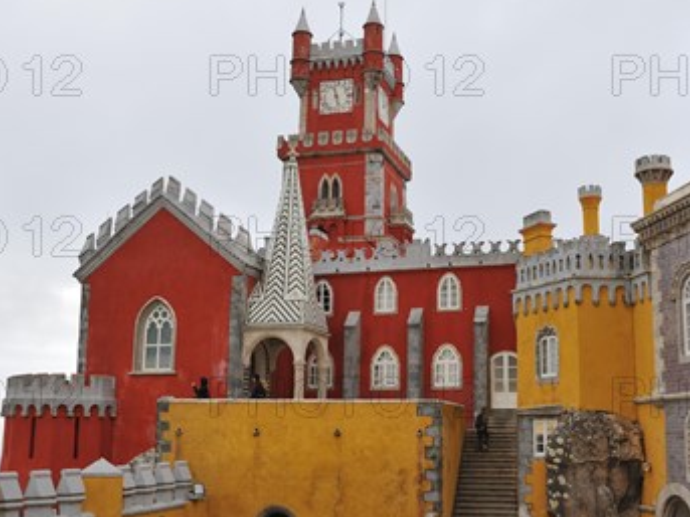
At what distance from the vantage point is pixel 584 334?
2239 cm

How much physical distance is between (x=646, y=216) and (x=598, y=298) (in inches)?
109

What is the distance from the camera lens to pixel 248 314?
27134 millimetres

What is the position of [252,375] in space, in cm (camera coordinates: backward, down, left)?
(-2818, 386, 303)

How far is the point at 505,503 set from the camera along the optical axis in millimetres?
22798

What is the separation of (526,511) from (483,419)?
4184mm

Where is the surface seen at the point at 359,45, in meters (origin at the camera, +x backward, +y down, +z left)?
(-40.62, -10.06, -0.70)

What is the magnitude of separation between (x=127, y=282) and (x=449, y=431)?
38.7 feet

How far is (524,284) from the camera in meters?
24.8

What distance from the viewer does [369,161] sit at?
127ft

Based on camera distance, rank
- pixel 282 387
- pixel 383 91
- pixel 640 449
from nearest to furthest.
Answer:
pixel 640 449, pixel 282 387, pixel 383 91

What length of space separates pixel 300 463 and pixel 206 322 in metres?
7.23

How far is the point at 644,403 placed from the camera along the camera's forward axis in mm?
21261

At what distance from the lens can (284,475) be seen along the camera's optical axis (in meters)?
21.6

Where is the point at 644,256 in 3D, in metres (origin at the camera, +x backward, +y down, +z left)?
(-21.68, -0.06, -7.81)

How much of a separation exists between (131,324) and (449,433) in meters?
11.2

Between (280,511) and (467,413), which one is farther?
(467,413)

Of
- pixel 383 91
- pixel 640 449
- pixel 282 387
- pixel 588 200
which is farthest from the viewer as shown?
pixel 383 91

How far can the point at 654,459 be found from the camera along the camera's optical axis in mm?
20642

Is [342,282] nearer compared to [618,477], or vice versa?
[618,477]

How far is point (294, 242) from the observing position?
1118 inches

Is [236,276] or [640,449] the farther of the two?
[236,276]

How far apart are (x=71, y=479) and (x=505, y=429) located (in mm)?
14000
